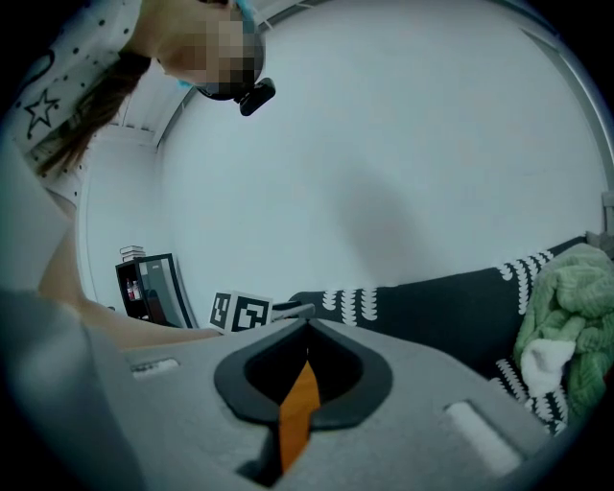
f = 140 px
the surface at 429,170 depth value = 33.7 centimeters
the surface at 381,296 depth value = 41.4 centimeters
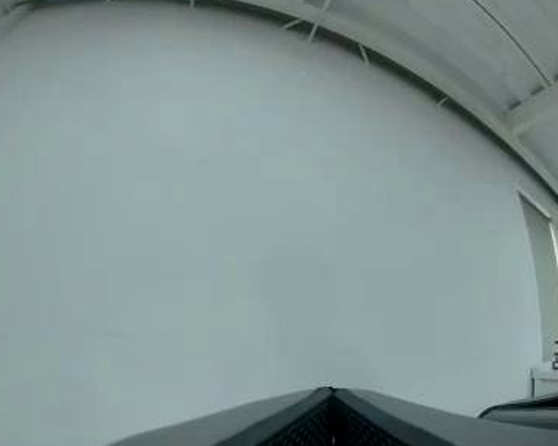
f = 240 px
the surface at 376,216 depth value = 89.1 centimeters
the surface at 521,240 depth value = 118.3 centimeters
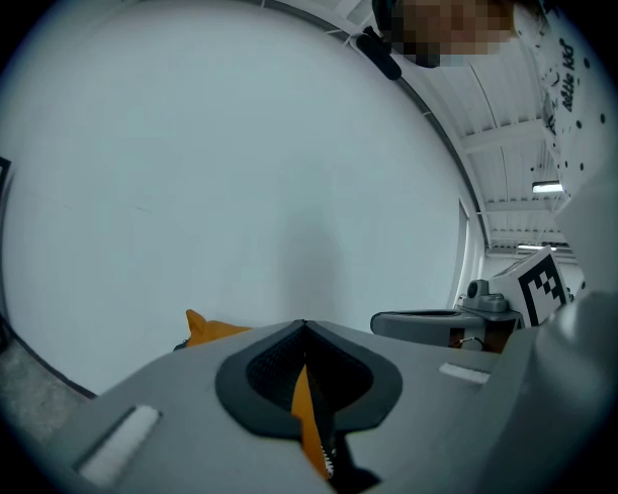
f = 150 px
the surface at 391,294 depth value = 78.0 centimeters
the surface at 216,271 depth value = 41.1 centimeters
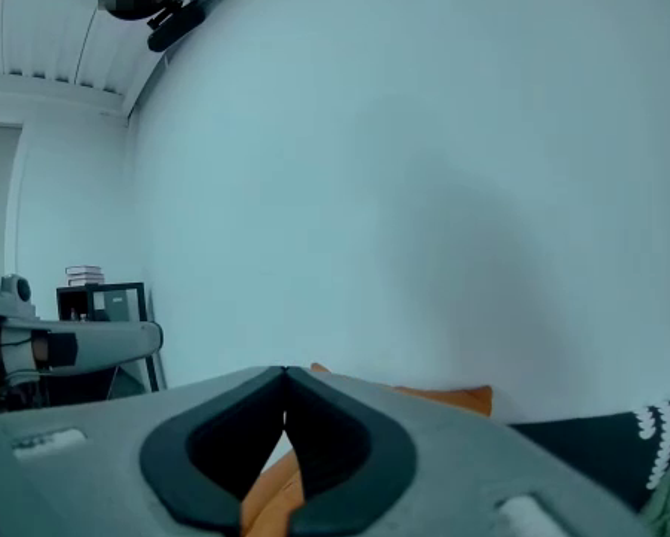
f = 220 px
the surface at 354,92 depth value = 48.8 centimeters
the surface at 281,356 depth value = 65.8 centimeters
